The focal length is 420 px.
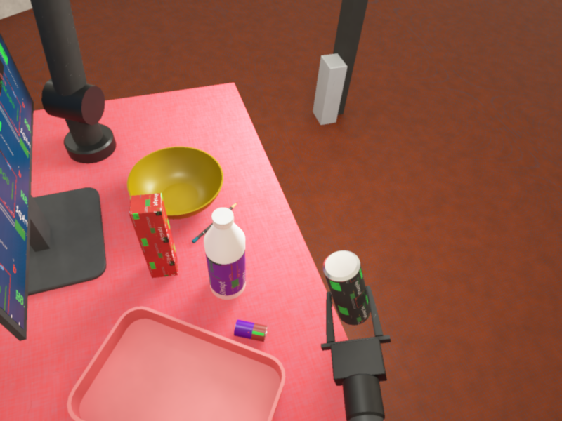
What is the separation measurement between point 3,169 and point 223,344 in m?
0.408

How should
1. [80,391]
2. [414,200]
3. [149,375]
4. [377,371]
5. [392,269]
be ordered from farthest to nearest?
[414,200] > [392,269] > [149,375] > [80,391] > [377,371]

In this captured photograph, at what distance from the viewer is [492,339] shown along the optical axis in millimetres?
1490

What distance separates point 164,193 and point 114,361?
34.5 centimetres

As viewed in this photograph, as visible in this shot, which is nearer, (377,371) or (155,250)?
(377,371)

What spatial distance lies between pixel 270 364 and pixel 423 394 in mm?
928

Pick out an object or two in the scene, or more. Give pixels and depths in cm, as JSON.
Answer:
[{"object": "box", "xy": [154, 234], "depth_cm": 64.2}, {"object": "monitor", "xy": [53, 235], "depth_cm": 77.1}, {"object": "bowl", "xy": [178, 179], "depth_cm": 88.2}, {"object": "can", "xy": [347, 287], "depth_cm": 58.4}]

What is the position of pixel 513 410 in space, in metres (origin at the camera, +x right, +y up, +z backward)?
(0.745, -0.641, -1.342)

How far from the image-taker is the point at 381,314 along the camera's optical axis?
1524 mm

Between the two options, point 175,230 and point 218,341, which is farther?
point 175,230

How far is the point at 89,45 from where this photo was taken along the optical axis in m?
2.516

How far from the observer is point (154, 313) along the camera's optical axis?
0.659 m

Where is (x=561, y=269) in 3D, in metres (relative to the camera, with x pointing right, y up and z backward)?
(1.139, -0.238, -1.699)

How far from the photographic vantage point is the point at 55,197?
0.827m

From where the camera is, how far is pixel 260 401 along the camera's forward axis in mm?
619

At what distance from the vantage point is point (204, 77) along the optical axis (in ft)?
7.807

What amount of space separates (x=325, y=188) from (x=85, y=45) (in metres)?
1.753

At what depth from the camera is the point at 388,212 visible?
183.3cm
